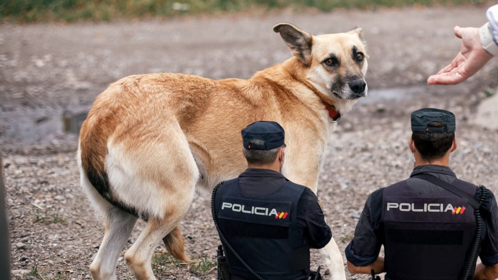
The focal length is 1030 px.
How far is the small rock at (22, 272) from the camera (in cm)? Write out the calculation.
Edges: (11, 271), (31, 271)
Actual size ≈ 17.2 cm
Size in pixels = 31 − 11 = 20 px
Distance from the camera = focal length × actual size / size in pixels = 1030 × 17.2 / 20 = 885.8 cm
